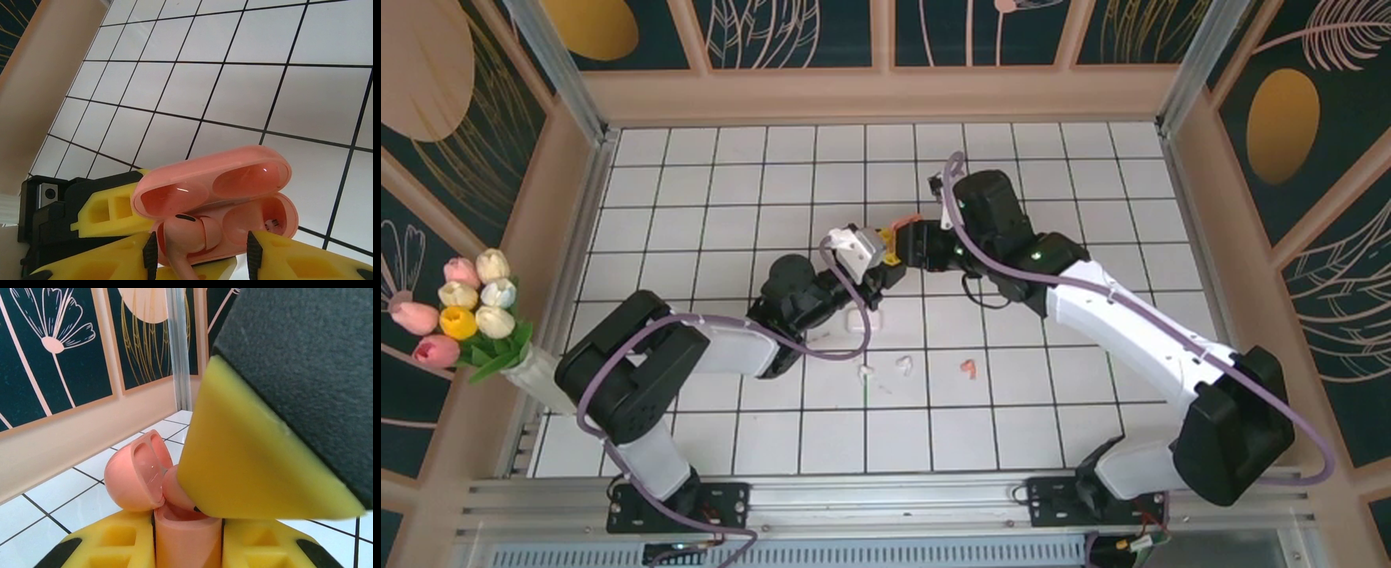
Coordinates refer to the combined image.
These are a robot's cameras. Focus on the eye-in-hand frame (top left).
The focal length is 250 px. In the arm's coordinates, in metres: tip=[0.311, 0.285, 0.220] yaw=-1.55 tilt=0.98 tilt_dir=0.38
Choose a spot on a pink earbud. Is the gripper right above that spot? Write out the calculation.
Pink earbud: pixel (190, 235)
Going straight down, the gripper lands at: (203, 245)
Offset right in the picture ≈ -0.004 m
Offset up in the picture ≈ 0.003 m
Picture right, in the arm's axes = (cos(yaw), sin(yaw)) = (cos(-1.55), sin(-1.55)) = (0.021, -1.000)
Picture up, in the arm's axes = (-sin(yaw), cos(yaw)) = (1.000, 0.021)
Move = offset right × picture right + offset up × picture up = -0.004 × (0.021, -1.000) + 0.003 × (1.000, 0.021) = (0.003, 0.004) m
New position = tip + move = (0.311, 0.285) + (0.003, 0.004) = (0.314, 0.289) m
Distance to move = √(0.003² + 0.004²) = 0.005 m
Lined up (within 0.02 m)? 0.005 < 0.02, so yes
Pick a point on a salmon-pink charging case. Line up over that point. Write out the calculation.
Salmon-pink charging case: pixel (246, 172)
Going straight down, the gripper lands at: (203, 245)
Offset right in the picture ≈ 0.021 m
Offset up in the picture ≈ 0.025 m
Picture right, in the arm's axes = (cos(yaw), sin(yaw)) = (cos(-1.55), sin(-1.55)) = (0.021, -1.000)
Picture up, in the arm's axes = (-sin(yaw), cos(yaw)) = (1.000, 0.021)
Move = offset right × picture right + offset up × picture up = 0.021 × (0.021, -1.000) + 0.025 × (1.000, 0.021) = (0.025, -0.020) m
New position = tip + move = (0.311, 0.285) + (0.025, -0.020) = (0.336, 0.265) m
Distance to move = √(0.025² + (-0.020)²) = 0.032 m
Lined up before moving (within 0.02 m)? 0.032 ≥ 0.02, so no
